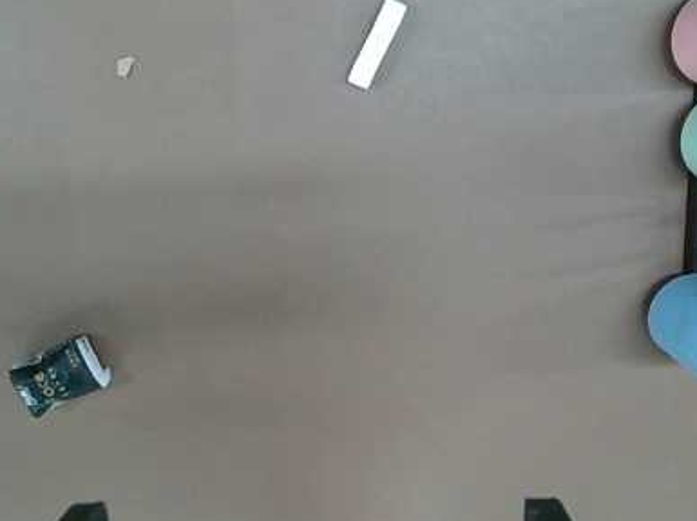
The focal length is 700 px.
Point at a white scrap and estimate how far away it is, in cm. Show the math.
Pixel: (393, 9)
Edges: (355, 85), (397, 1)
Apparent span = sqrt((397 - 355)^2 + (85 - 1)^2) = 94 px
True span ≈ 7.5 cm
Depth = focal length * true span / apparent span = 700 * 7.5 / 94 = 55.9 cm
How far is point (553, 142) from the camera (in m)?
0.60
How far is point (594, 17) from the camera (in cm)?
57.1
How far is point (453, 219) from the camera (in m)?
0.61
